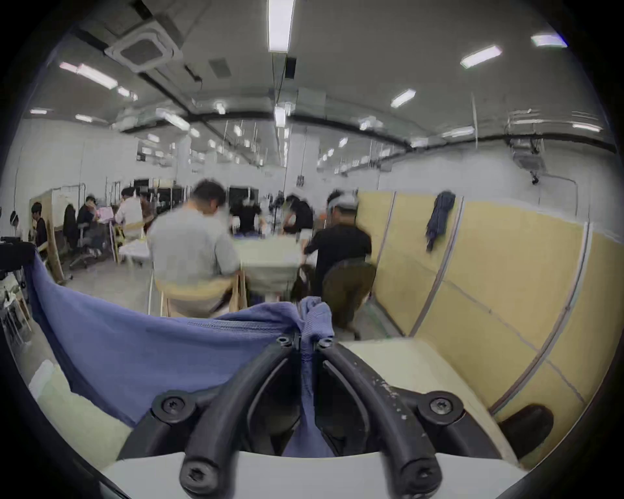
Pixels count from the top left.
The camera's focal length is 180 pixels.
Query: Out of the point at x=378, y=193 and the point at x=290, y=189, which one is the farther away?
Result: The farther one is the point at x=290, y=189.
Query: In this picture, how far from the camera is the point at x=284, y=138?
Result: Somewhere near 5.50 meters.
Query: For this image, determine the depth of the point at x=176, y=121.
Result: About 3.64 meters from the camera.
